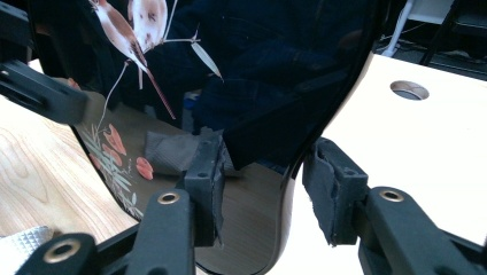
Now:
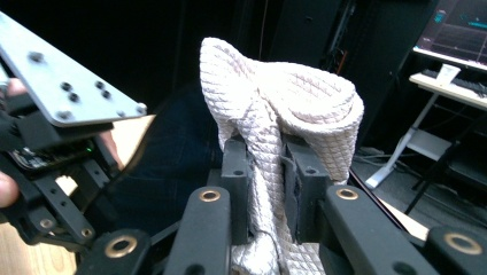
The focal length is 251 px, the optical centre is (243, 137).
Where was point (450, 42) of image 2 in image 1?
out of view
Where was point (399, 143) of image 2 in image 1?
[399, 18]
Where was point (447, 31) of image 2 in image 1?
out of view
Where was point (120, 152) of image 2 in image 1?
hidden
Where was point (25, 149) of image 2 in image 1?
out of view
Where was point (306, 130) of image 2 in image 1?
out of view
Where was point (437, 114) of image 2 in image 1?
out of view
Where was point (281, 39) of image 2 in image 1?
out of view
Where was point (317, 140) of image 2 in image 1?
out of view
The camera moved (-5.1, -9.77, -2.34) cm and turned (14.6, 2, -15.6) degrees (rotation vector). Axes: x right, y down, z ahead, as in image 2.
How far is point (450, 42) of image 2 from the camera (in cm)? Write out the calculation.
Same point in image 1: out of view, so can't triangulate
Depth ≈ 144.0 cm
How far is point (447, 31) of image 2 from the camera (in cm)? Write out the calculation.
Same point in image 1: out of view, so can't triangulate
Depth ≈ 143.5 cm
